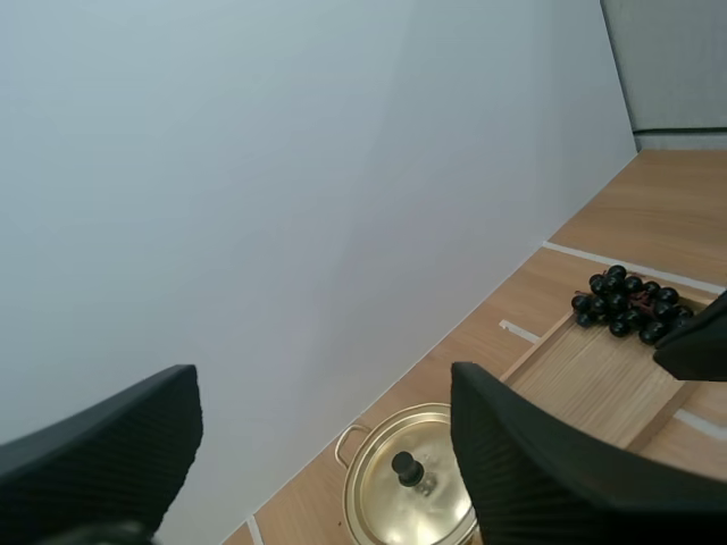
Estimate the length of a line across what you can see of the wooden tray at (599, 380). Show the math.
Real size ≈ 15.9 cm
Opposite edges: (542, 338), (662, 426)
Size in the image = √((662 - 542)² + (426 - 338)²) = 149 px
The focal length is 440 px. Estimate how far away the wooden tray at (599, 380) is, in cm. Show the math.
Depth = focal length × real size / size in the image = 440 × 15.9 / 149 = 47.0 cm
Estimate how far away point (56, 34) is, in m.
0.38
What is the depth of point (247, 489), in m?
0.60
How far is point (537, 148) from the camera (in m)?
0.67
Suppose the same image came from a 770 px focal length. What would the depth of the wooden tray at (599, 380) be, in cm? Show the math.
Depth = focal length × real size / size in the image = 770 × 15.9 / 149 = 82.2 cm
